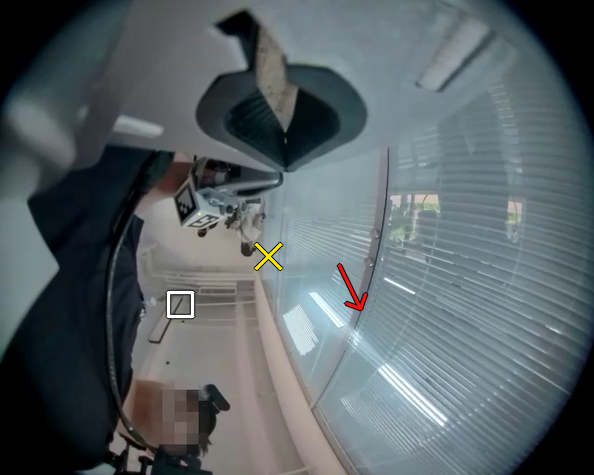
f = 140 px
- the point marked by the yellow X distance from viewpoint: 2.2 m
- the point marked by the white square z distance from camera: 3.0 m
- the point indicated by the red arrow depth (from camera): 0.5 m
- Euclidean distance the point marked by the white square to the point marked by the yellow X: 3.2 m
